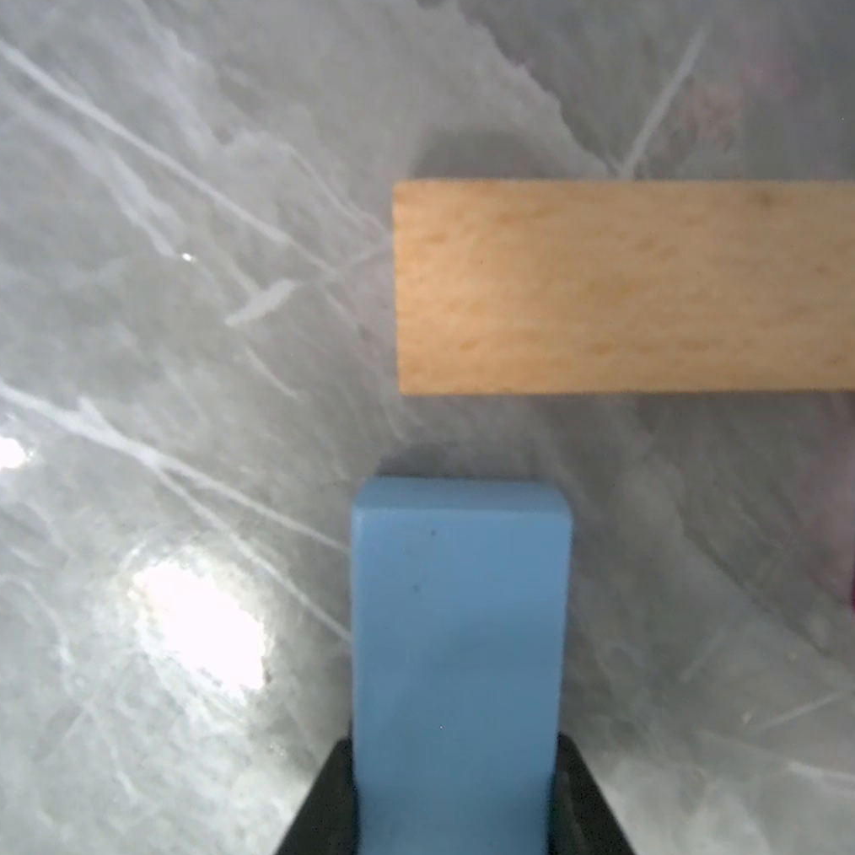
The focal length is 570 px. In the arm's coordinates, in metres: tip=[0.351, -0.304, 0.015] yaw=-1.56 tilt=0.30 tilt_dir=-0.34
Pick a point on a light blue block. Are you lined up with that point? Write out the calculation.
Light blue block: pixel (432, 771)
Spot straight below the gripper: (463, 763)
Gap right in the image ≈ -0.006 m
Gap up in the image ≈ 0.013 m
Image right, in the arm's axes = (cos(yaw), sin(yaw)) = (cos(-1.56), sin(-1.56)) = (0.011, -1.000)
Image up, in the arm's axes = (-sin(yaw), cos(yaw)) = (1.000, 0.011)
Move = gap right × image right + gap up × image up = -0.006 × (0.011, -1.000) + 0.013 × (1.000, 0.011) = (0.013, 0.006) m
Goal = tip + move = (0.351, -0.304) + (0.013, 0.006) = (0.364, -0.298) m
Distance to move = √(0.013² + 0.006²) = 0.014 m
Lined up (within 0.02 m)? 0.014 < 0.02, so yes
